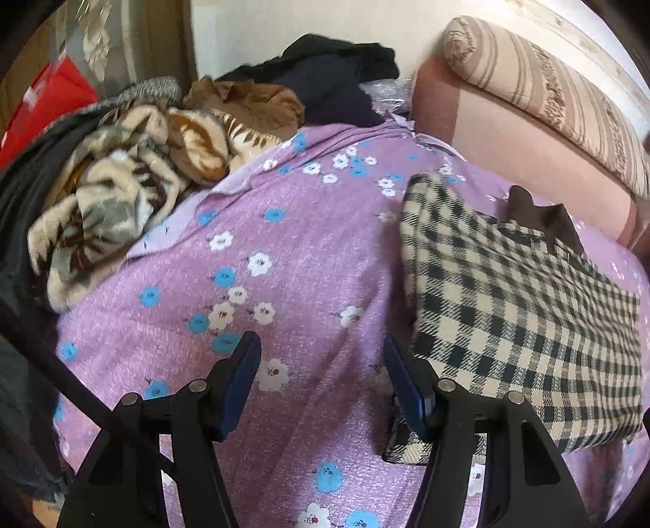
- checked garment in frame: Y
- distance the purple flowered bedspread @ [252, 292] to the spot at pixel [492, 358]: 194 millimeters
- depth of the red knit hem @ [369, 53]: not in this picture
